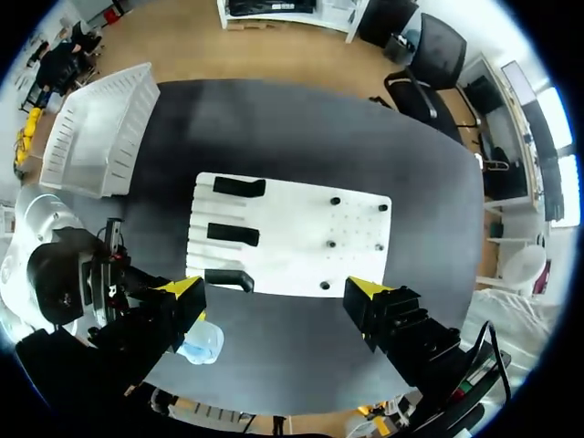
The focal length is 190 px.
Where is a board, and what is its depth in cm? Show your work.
Location: (292, 239)
Opposite edges: (280, 294), (295, 183)
Size in the image = √((295 - 280)² + (294 - 183)²) = 112 px
True size ≈ 15.7 cm
Distance = focal length × true size / size in the image = 190 × 15.7 / 112 = 26.6 cm
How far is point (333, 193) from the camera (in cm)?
26.7
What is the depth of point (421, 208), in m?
0.28
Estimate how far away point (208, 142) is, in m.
0.27
